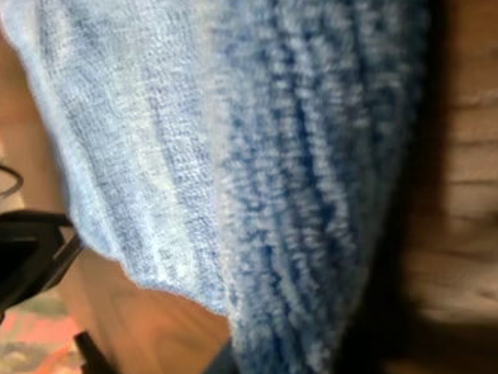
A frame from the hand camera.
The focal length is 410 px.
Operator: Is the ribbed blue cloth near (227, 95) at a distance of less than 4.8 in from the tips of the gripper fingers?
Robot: yes
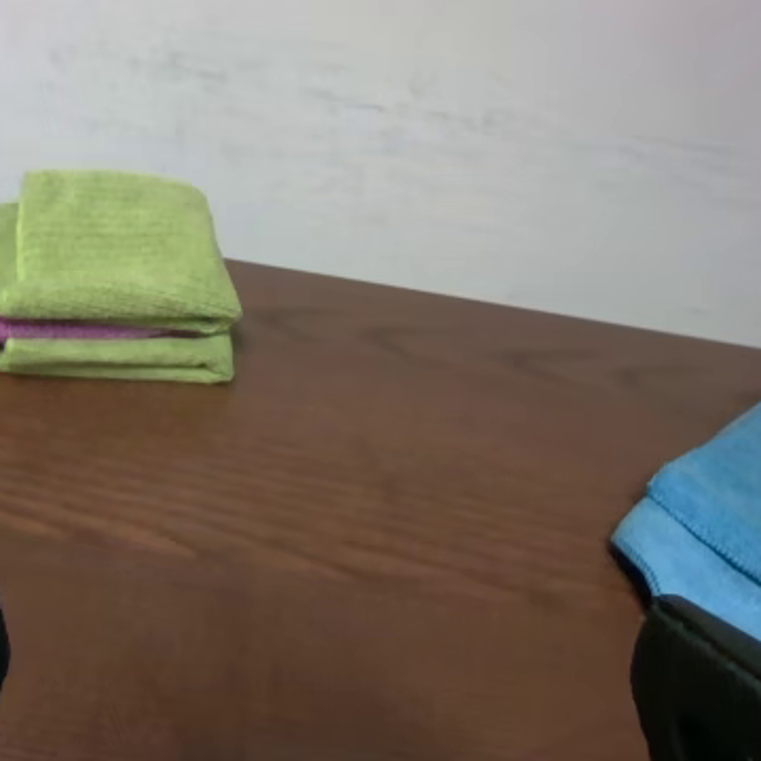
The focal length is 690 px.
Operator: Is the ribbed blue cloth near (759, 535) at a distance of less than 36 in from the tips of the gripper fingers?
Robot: yes
